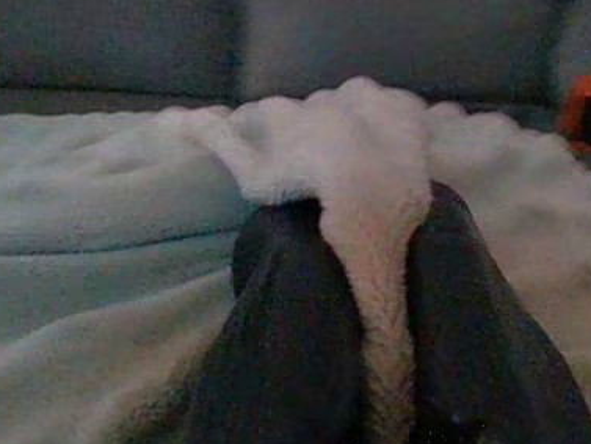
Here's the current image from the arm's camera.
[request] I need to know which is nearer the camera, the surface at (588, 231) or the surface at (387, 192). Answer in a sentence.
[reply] The surface at (387, 192) is closest.
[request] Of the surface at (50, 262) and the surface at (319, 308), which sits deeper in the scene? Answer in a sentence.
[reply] The surface at (50, 262) is more distant.
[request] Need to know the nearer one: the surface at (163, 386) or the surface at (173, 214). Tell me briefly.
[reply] Looks like the surface at (163, 386).
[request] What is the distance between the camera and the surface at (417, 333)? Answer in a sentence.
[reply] The depth is 6 cm.
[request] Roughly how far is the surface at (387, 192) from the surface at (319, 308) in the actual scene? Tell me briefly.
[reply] Somewhere around 2 cm.
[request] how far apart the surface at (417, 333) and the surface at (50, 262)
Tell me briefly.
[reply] 6 cm
